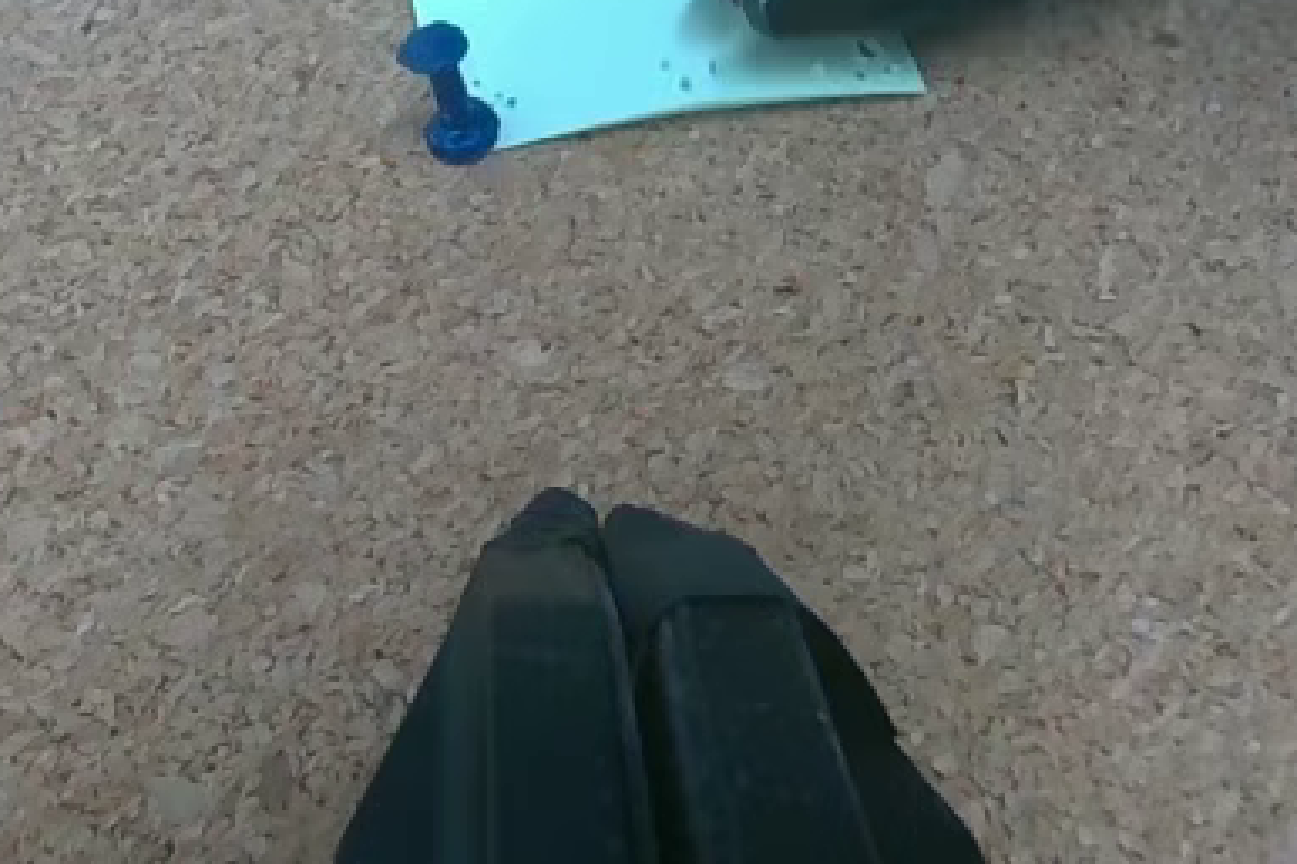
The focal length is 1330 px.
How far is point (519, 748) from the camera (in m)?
0.066
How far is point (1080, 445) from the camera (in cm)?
11.3
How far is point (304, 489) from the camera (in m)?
0.111
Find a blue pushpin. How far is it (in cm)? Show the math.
Pixel: (462, 132)
Edges: (419, 27), (475, 160)
Span in pixels = sqrt((475 - 419)^2 + (160 - 27)^2) = 144 px
Actual span ≈ 1.4 cm
Depth = focal length * actual span / span in pixels = 1330 * 1.4 / 144 = 12.9 cm
